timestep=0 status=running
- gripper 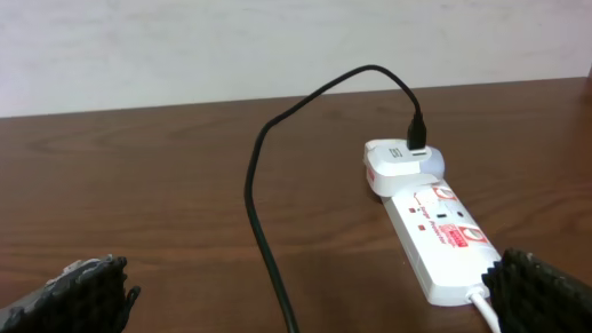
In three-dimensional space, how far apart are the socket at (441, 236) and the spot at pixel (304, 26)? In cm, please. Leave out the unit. 39.1
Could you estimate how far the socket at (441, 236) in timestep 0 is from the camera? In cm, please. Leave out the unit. 29.9
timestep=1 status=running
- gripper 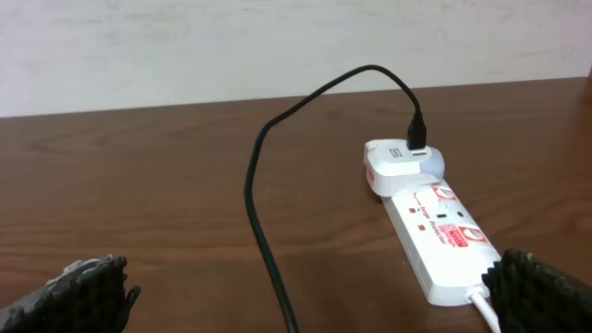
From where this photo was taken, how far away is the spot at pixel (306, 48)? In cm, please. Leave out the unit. 58.0
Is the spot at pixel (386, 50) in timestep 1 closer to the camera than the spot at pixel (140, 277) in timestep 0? no
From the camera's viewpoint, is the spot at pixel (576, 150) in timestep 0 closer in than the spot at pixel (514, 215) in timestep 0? no
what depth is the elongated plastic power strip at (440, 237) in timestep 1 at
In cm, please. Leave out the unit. 29.8
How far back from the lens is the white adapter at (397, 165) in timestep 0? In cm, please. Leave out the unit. 34.3
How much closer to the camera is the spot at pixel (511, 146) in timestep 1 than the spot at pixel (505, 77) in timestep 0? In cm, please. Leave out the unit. 17.5
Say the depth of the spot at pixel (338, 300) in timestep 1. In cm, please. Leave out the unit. 28.3
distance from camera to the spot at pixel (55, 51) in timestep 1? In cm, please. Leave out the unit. 54.9
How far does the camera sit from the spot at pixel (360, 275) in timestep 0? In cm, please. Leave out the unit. 30.2
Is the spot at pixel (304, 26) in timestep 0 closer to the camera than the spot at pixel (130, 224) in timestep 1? no
